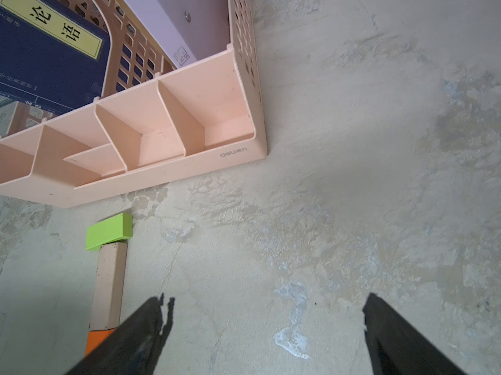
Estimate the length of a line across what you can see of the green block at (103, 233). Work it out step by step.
Real size ~ 6.7 cm
Endpoints: (85, 240), (132, 223)
Apparent size = sqrt((132 - 85)**2 + (240 - 223)**2) = 50 px
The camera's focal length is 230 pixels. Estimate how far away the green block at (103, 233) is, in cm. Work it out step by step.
Distance from the camera = focal length * real size / apparent size = 230 * 6.7 / 50 = 30.8 cm
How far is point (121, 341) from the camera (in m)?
0.071
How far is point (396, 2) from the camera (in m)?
0.282
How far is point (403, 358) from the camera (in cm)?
7.1
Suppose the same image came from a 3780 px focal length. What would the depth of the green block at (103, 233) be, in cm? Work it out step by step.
Distance from the camera = focal length * real size / apparent size = 3780 * 6.7 / 50 = 506.5 cm
